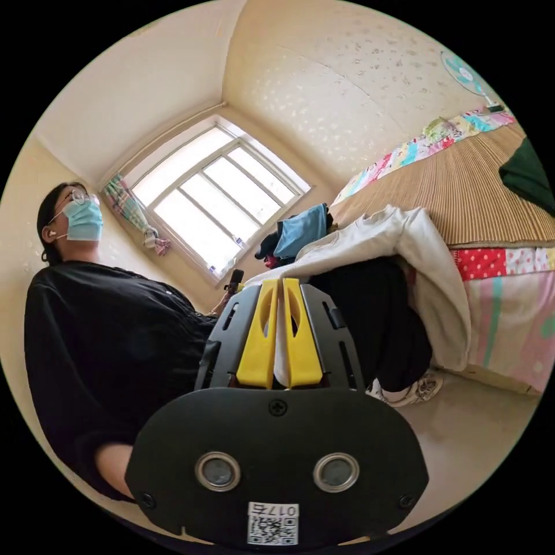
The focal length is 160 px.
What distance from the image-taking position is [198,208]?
218.8 cm

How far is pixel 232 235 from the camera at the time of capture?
2310mm

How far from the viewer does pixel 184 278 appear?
1.968m

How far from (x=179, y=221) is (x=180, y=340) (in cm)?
245.7

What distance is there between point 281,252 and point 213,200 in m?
1.986

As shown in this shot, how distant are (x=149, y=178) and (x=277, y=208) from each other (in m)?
2.408

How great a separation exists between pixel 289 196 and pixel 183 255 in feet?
6.547

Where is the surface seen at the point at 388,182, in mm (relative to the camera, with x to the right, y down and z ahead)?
(775, -697, 827)

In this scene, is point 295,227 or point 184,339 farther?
point 295,227

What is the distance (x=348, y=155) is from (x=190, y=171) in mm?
2531

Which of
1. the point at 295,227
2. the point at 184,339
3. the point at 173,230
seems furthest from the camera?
the point at 173,230

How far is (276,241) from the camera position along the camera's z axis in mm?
1253

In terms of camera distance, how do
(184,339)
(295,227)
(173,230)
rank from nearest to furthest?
1. (184,339)
2. (295,227)
3. (173,230)

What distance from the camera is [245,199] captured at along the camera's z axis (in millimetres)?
2405

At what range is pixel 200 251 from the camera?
2.203 m

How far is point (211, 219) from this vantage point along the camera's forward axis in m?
2.239

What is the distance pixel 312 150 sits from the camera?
207.3cm

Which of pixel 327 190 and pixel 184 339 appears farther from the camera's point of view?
pixel 327 190

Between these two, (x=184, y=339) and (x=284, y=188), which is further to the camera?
(x=284, y=188)

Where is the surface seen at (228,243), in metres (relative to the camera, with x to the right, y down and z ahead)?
(-0.714, -0.604, 2.316)

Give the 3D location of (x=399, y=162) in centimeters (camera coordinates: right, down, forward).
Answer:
(106.6, -104.8, 90.0)

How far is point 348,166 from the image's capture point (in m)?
1.945

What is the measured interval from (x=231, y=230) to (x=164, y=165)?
6.191ft
